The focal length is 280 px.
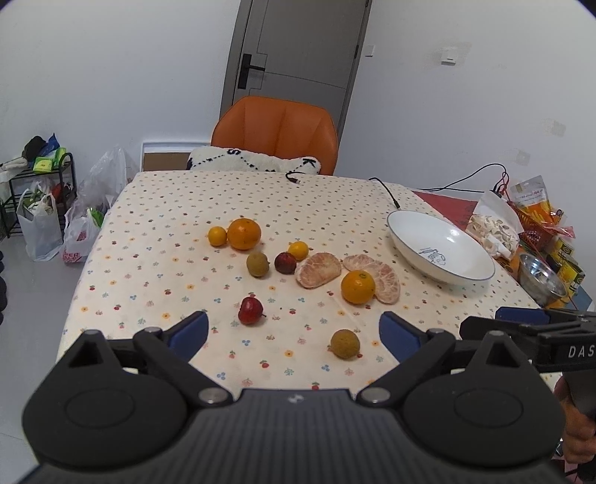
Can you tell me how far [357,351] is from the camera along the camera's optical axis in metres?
0.236

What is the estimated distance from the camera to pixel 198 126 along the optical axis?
5.183 ft

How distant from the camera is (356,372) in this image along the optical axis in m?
0.229

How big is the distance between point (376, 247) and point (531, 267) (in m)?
0.382

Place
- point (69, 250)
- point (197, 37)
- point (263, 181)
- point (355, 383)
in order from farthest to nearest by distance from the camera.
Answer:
point (197, 37), point (69, 250), point (263, 181), point (355, 383)

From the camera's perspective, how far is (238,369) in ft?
0.688

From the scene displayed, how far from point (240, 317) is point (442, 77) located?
4.694ft

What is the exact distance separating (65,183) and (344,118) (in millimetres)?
2026

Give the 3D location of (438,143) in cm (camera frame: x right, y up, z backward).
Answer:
(69.7, 50.7, -114.4)

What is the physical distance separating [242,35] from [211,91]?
0.418m

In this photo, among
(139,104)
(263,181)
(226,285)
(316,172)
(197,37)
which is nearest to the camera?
(226,285)

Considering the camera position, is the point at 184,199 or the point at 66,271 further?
the point at 66,271

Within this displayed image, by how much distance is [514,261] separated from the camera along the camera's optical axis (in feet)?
1.713

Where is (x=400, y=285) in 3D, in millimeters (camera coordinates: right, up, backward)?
(143, -50, -353)

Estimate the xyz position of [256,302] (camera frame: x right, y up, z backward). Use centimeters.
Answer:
(-3.5, -5.0, -25.2)

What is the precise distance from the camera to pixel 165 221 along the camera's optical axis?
1.239ft

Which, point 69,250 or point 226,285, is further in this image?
point 69,250

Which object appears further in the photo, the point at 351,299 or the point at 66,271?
the point at 66,271

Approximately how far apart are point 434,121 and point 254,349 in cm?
137.0

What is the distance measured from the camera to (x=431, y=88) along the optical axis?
1.117 metres

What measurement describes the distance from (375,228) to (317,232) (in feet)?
0.412

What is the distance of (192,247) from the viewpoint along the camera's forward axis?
0.338 meters

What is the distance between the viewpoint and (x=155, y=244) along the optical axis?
0.326 m
